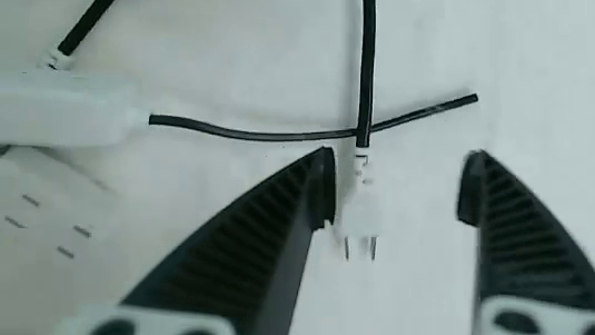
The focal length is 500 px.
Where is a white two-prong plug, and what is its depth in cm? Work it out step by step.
Pixel: (359, 223)
Edges: (360, 148), (360, 242)
Size in pixels = 242 − 148 = 94 px
True size ≈ 4.2 cm
Distance from the camera = focal length × true size / size in pixels = 500 × 4.2 / 94 = 22.3 cm
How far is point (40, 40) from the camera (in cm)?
19.9
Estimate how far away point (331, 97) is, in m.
0.208
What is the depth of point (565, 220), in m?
0.224
